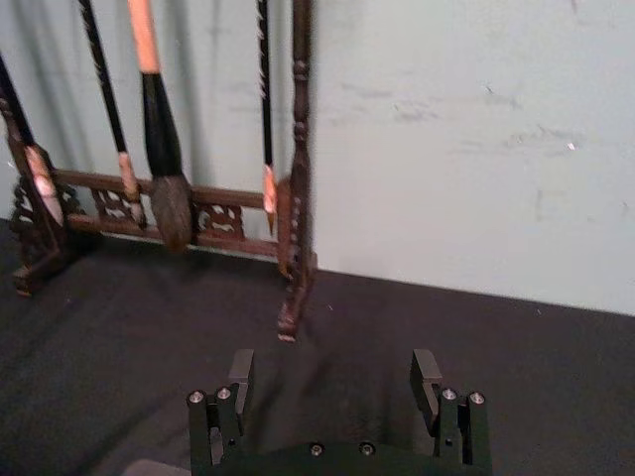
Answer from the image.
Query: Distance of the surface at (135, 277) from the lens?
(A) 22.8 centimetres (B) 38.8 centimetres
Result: B
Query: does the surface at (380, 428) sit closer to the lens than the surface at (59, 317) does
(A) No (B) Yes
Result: B
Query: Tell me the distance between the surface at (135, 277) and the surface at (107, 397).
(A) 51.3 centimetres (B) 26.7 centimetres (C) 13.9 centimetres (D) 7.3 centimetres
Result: C
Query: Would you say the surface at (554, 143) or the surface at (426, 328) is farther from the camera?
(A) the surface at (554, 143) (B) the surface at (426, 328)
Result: B
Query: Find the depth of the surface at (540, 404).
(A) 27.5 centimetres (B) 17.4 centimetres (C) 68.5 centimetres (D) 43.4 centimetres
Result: A
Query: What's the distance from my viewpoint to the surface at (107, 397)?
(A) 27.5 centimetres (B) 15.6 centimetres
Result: A
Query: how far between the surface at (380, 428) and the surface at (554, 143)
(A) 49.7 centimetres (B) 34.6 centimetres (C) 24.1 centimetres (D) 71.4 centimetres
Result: C
